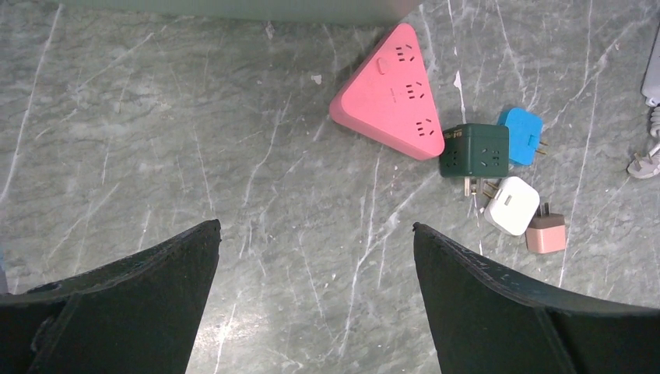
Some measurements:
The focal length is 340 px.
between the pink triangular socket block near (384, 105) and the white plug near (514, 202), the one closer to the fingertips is the pink triangular socket block.
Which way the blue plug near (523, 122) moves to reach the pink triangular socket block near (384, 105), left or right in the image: left.
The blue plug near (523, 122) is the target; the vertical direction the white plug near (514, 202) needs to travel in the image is up.
